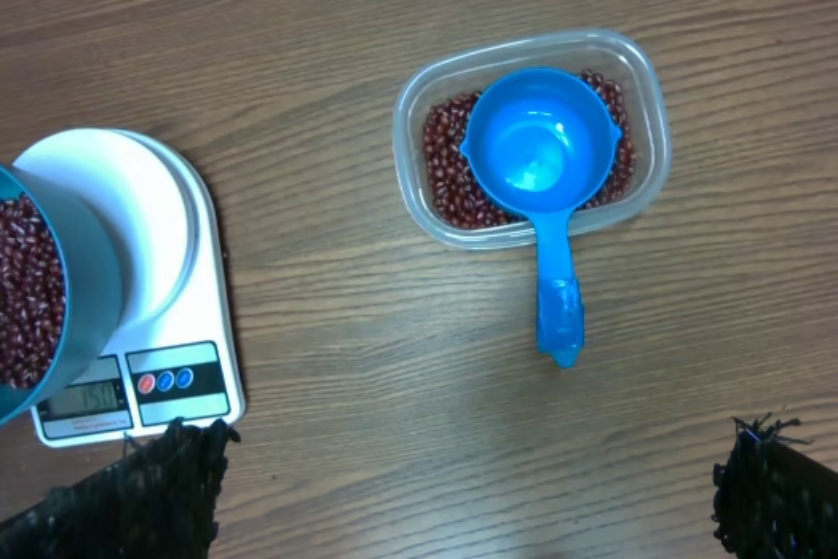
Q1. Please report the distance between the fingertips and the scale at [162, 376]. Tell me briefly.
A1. 355 millimetres.

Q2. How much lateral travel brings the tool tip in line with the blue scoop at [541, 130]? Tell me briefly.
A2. Estimate: 39 millimetres to the right.

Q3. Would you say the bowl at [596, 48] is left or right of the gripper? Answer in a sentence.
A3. Pretty sure it's right.

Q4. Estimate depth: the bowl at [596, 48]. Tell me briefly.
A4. 308 millimetres from the camera.

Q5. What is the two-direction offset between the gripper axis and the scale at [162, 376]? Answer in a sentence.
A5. Move 227 millimetres to the left and 150 millimetres down.

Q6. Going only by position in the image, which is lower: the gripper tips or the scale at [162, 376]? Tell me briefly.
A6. The gripper tips are lower in the image.

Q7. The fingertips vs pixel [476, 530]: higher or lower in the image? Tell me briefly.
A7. In the image, the fingertips appear higher than pixel [476, 530].

